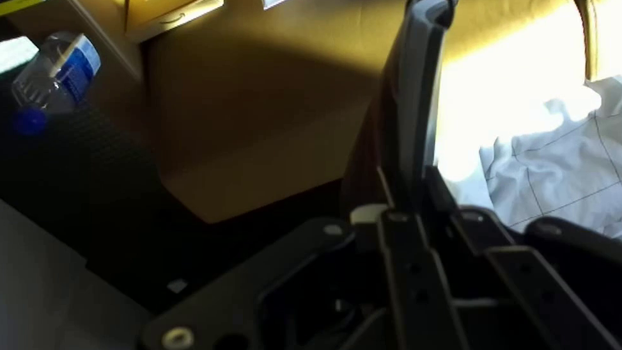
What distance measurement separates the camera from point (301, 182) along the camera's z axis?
2.210ft

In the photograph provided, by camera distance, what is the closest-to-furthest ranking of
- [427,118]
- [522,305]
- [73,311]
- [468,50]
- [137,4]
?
1. [522,305]
2. [427,118]
3. [468,50]
4. [137,4]
5. [73,311]

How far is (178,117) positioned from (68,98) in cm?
14.4

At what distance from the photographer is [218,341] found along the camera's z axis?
8.7 centimetres

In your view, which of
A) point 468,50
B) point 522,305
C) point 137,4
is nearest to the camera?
point 522,305

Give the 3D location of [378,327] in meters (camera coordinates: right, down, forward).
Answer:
(0.013, 0.029, 0.090)

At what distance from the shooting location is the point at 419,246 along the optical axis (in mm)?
109

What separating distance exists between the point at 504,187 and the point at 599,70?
0.395 m

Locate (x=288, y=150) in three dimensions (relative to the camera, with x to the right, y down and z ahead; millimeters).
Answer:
(-30, -33, 634)

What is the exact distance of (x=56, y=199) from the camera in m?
1.700

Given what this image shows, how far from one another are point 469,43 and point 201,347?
55.5 centimetres

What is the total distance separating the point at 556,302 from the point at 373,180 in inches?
3.23

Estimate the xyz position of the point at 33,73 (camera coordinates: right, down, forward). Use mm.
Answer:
(-336, -123, 578)

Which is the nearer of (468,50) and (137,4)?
(468,50)

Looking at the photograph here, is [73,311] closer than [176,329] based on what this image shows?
No

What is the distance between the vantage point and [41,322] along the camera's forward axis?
1698 mm

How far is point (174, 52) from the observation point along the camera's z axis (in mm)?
707

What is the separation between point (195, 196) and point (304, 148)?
7.10 inches

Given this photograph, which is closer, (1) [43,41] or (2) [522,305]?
(2) [522,305]

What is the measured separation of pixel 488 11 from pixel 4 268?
1.739 metres

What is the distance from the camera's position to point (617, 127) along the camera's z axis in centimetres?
88.1

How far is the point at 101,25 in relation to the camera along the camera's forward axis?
2.188 feet

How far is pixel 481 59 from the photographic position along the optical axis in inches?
22.50
